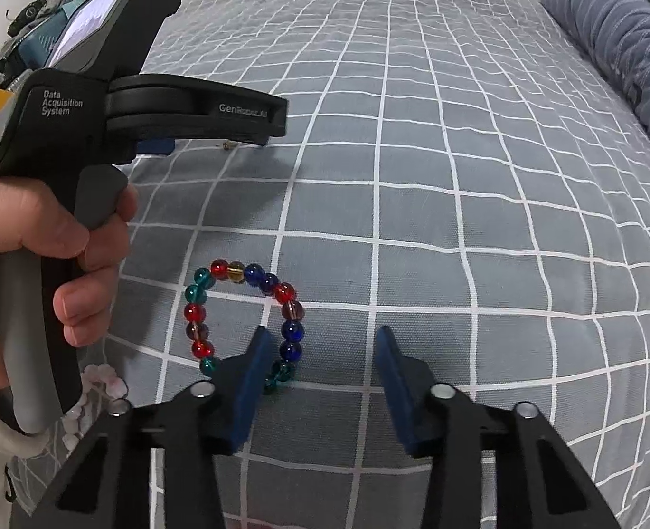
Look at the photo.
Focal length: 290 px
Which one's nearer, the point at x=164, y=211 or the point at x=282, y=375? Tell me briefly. The point at x=282, y=375, by the look of it.
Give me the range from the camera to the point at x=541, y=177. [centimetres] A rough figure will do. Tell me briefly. Roughly 16 cm.
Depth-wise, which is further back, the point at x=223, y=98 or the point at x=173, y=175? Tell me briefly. The more distant is the point at x=173, y=175.
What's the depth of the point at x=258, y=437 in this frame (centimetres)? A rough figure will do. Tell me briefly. Somewhere near 11 cm.
